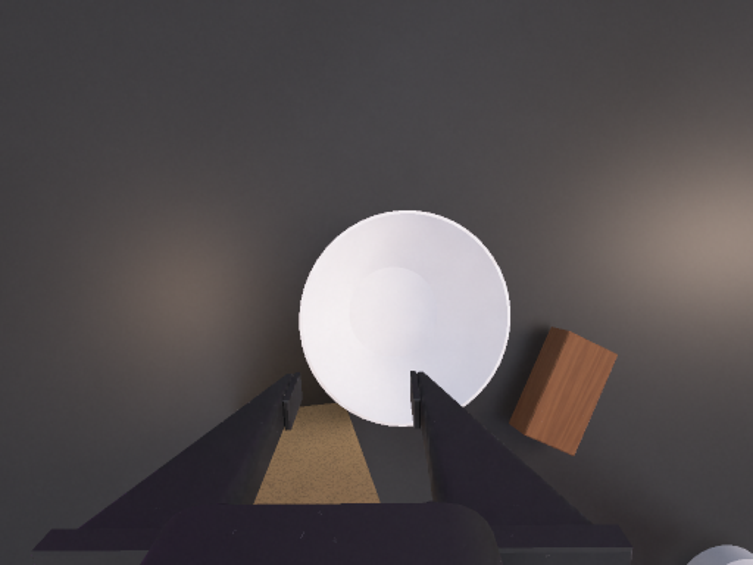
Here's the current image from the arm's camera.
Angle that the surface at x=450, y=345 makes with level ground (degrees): 48
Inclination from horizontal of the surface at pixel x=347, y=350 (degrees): 48
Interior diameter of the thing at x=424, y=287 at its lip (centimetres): 11.7
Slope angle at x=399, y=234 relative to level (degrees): 53
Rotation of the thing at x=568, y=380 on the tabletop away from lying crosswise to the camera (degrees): 65
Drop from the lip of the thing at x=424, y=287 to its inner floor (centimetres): 4.1
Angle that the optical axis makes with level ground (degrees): 80
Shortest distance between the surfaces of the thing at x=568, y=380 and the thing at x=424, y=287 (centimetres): 5.0
